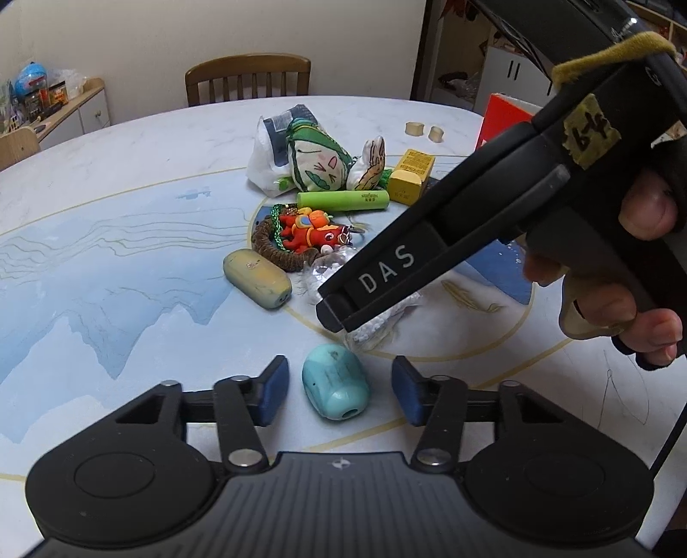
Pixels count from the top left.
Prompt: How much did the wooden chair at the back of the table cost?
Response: Can't tell from the photo.

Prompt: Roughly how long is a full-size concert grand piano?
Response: A full-size concert grand piano is about 2.7 metres long.

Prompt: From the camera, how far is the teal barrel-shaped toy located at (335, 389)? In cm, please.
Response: The image puts the teal barrel-shaped toy located at (335, 389) at a depth of 14.5 cm.

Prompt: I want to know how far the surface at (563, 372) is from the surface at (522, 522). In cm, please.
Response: The surface at (563, 372) and the surface at (522, 522) are 19.2 cm apart.

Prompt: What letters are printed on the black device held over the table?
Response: The letters DAS are printed on it in a light colour.

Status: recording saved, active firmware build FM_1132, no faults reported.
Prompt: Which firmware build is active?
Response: FM_1132

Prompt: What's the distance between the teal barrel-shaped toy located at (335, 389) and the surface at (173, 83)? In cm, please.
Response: The teal barrel-shaped toy located at (335, 389) and the surface at (173, 83) sit about 125.3 cm from each other.

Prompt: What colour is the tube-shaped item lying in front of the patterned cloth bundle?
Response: The tube-shaped item is bright green.

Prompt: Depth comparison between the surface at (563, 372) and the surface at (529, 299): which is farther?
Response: Of the surface at (563, 372) and the surface at (529, 299), the one sitting further away is the surface at (529, 299).

